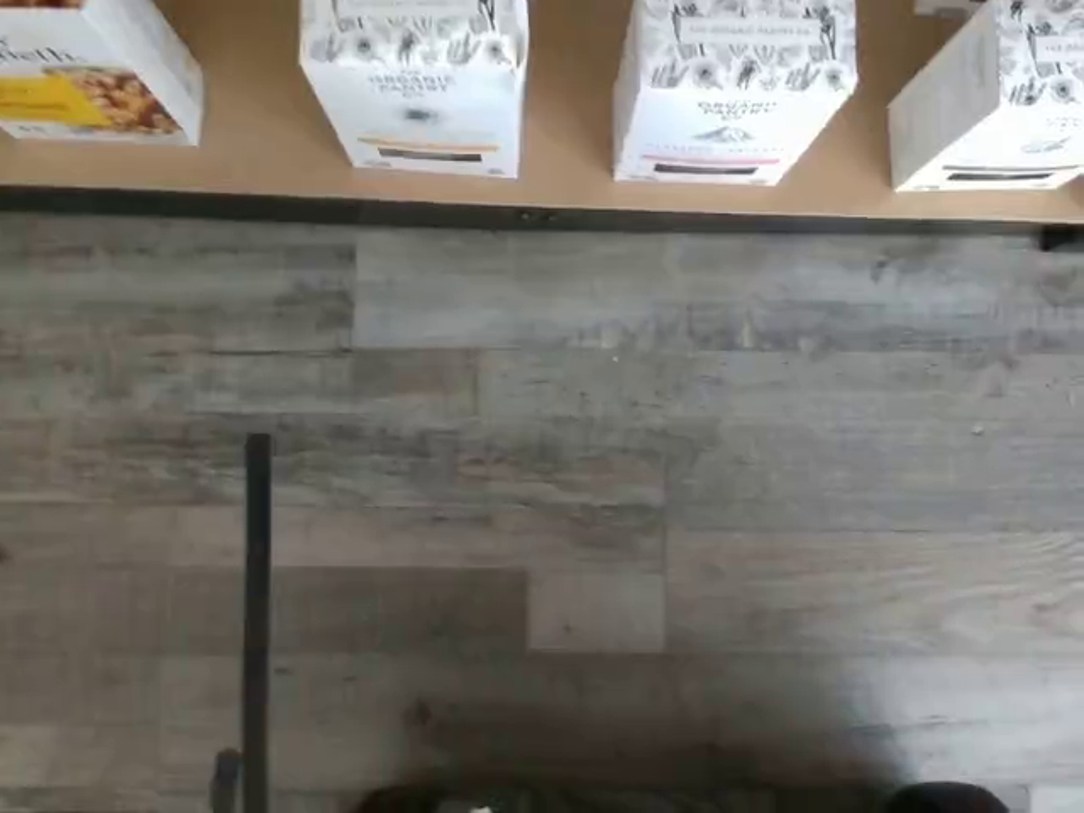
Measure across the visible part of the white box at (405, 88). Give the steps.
Real span ≈ 12.2 cm
Endpoints: (314, 88), (524, 88)
Apparent span = 524 − 314 = 210 px
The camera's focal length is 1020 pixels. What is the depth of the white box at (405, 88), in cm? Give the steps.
Distance = focal length × real span ÷ apparent span = 1020 × 12.2 ÷ 210 = 59.3 cm
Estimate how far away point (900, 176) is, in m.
0.732
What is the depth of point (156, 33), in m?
0.639
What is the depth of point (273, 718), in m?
0.775
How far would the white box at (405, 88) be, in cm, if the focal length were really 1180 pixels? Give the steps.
Distance = focal length × real span ÷ apparent span = 1180 × 12.2 ÷ 210 = 68.6 cm
